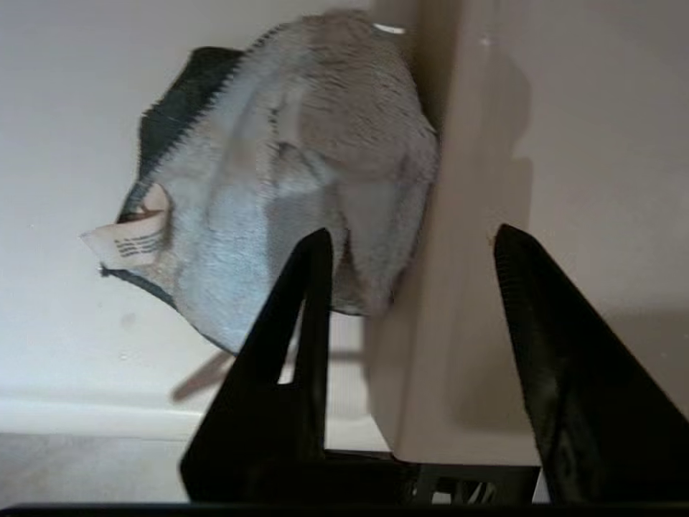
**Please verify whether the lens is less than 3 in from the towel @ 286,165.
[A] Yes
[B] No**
B

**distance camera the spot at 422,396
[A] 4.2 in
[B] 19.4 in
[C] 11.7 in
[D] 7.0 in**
D

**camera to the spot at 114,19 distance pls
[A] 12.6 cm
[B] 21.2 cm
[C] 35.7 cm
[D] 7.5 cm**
B

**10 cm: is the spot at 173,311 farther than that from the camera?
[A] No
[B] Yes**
B

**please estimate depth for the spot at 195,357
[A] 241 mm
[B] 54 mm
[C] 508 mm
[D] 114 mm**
A

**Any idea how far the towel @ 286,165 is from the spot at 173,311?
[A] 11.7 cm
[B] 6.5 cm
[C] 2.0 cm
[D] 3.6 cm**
A

